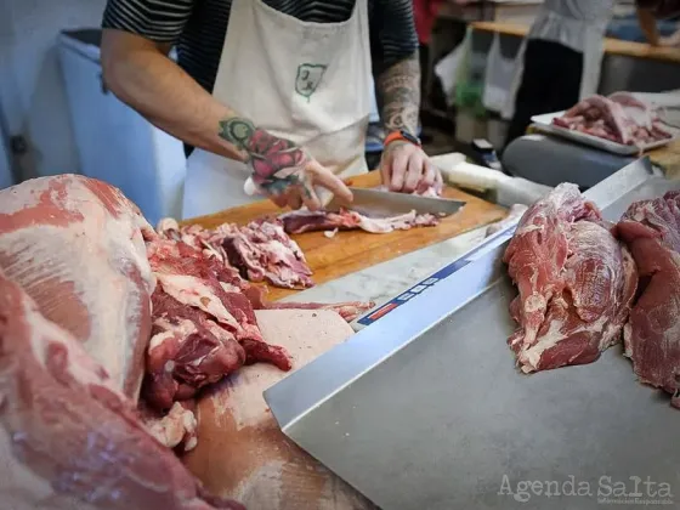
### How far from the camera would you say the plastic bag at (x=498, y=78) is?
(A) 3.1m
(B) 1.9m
A

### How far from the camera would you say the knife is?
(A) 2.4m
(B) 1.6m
B

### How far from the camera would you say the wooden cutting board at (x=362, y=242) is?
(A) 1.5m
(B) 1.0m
A

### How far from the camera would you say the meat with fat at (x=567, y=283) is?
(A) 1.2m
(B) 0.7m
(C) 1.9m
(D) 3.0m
A

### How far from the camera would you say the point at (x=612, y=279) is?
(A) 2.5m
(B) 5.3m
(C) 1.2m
C

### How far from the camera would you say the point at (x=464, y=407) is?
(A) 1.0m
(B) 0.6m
A

